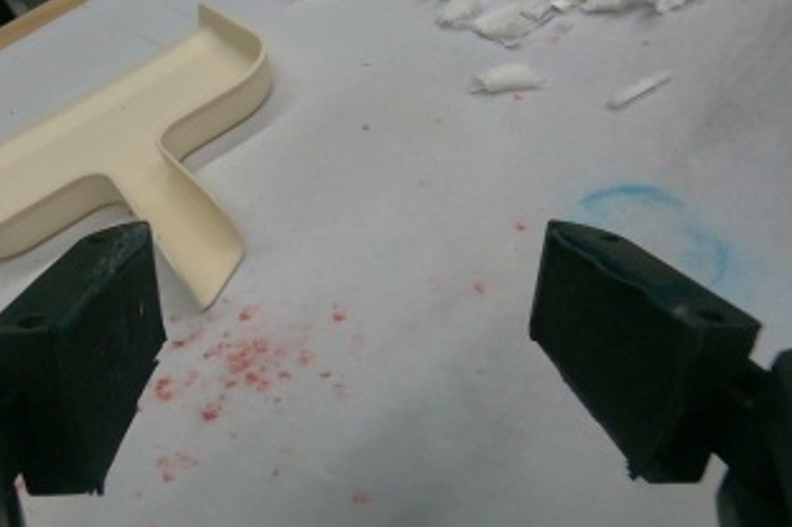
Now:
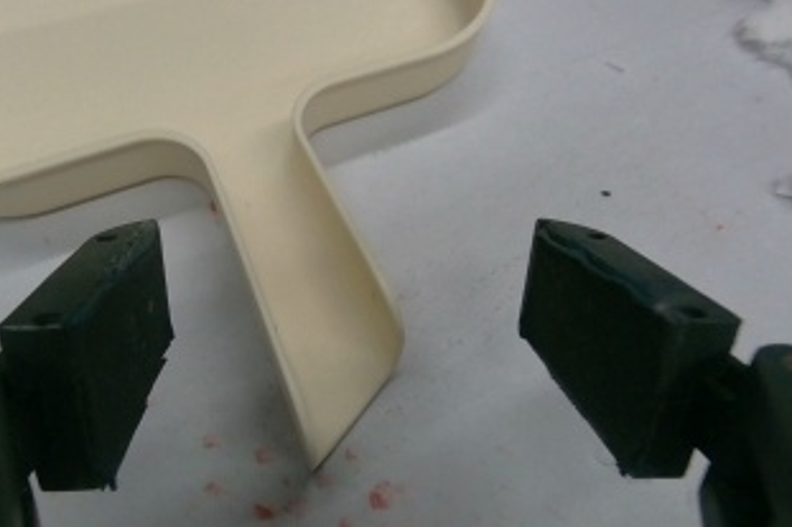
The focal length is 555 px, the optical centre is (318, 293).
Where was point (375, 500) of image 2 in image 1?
[244, 317]
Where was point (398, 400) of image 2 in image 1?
[251, 266]
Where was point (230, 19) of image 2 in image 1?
[127, 119]
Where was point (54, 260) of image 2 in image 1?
[42, 267]
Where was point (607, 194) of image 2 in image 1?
[366, 128]
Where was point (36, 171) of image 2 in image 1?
[18, 213]
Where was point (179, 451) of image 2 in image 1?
hidden
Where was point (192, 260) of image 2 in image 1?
hidden
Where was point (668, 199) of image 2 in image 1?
[404, 117]
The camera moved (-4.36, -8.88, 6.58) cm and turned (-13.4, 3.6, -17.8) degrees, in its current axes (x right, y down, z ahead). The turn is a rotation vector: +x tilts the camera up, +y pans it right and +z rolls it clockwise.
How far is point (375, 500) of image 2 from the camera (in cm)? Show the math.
In image 1: (244, 317)
Lens distortion: small
Without the rotation = (244, 317) rotated by (13.4, -3.6, 17.8) degrees = (223, 157)
Shift in y = 157 - 500 = -343 px
Pixels from centre = 157 - 293 = -136 px
Depth = (focal length · move down - pixels from centre · move ahead) / shift = (555 · (-8.88) - (-136) · 6.58) / (-343) = (-4928.4 - (-894.88)) / (-343) = -4033.52 / (-343) = 11.8 cm
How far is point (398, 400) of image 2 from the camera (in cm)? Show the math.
In image 1: (251, 266)
Lens distortion: small
Without the rotation = (251, 266) rotated by (13.4, -3.6, 17.8) degrees = (245, 107)
Shift in y = 107 - 400 = -293 px
Pixels from centre = 107 - 293 = -186 px
Depth = (focal length · move down - pixels from centre · move ahead) / shift = (555 · (-8.88) - (-186) · 6.58) / (-293) = (-4928.4 - (-1223.88)) / (-293) = -3704.52 / (-293) = 12.6 cm
